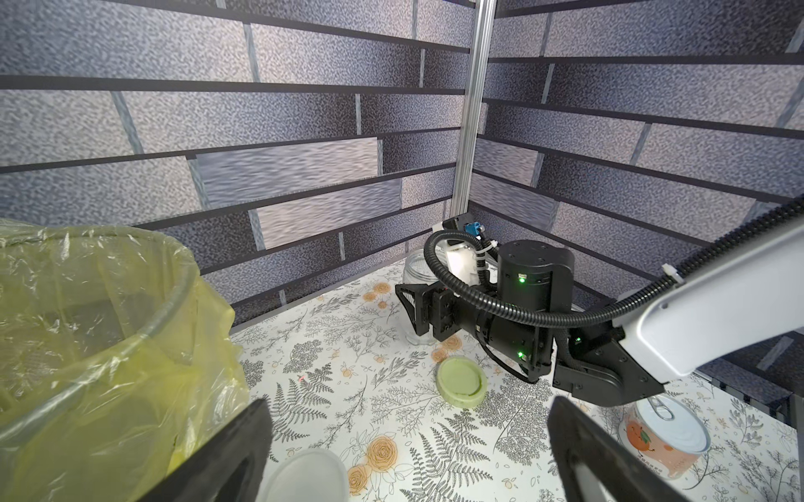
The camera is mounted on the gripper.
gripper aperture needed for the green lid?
It's about 7.9 centimeters across.
